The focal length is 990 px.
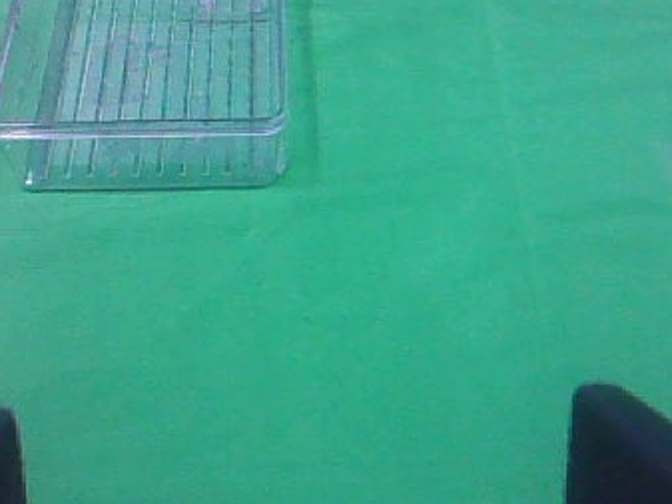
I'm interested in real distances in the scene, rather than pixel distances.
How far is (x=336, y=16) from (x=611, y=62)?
144 millimetres

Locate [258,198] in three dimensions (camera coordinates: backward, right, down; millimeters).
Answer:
(-453, -36, -25)

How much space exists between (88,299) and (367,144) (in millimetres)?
152

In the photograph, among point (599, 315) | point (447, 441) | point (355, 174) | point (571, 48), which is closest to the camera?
point (447, 441)

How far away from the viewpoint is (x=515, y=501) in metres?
0.372

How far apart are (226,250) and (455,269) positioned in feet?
0.328

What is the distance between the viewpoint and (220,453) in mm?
377

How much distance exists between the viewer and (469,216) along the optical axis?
45.1 cm

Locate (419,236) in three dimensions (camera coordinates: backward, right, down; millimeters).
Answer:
(-444, 37, -7)

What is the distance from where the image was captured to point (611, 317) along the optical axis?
16.58 inches

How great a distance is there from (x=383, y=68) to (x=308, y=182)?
0.283ft

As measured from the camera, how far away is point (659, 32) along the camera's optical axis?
20.89 inches

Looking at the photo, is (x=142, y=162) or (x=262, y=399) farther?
(x=142, y=162)

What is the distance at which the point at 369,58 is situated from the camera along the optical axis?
1.684 ft

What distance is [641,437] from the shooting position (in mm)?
105

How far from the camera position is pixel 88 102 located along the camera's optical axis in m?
0.487

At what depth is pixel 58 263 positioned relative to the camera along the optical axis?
42.8cm

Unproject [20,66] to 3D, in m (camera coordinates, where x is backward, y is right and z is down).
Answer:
(-0.467, -0.151, -0.089)

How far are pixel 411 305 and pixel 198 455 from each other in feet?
0.357

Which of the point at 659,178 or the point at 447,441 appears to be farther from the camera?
the point at 659,178

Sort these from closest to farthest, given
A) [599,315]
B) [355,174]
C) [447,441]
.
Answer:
[447,441] → [599,315] → [355,174]

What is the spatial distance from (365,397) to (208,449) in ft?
0.211
